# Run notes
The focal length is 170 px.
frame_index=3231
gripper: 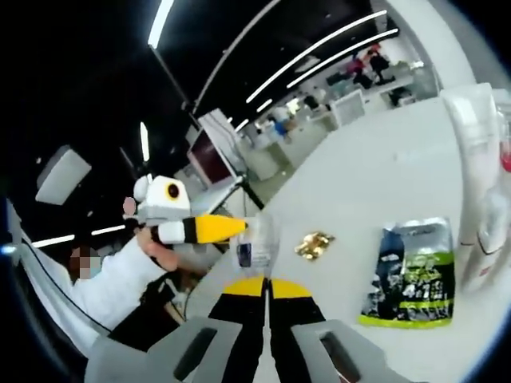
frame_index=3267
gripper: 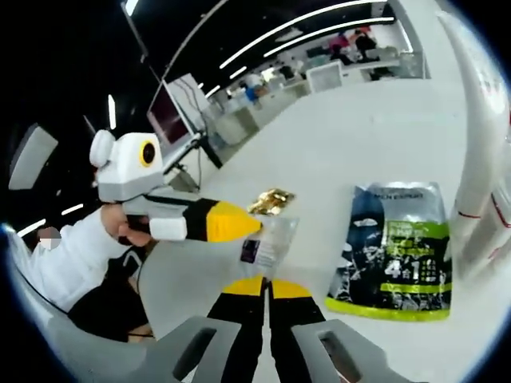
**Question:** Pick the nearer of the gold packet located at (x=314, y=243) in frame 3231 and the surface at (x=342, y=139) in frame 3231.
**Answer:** The gold packet located at (x=314, y=243) in frame 3231 is in front.

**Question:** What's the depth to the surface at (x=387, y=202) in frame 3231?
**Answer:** The surface at (x=387, y=202) in frame 3231 sits about 258 millimeters away.

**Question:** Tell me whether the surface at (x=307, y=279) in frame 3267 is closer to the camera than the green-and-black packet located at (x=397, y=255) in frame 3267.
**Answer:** nope

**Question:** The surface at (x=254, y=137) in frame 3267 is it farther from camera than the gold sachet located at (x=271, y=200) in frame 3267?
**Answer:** yep

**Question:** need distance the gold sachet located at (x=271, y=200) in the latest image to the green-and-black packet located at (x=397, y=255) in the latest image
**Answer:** I'd say 202 millimeters.

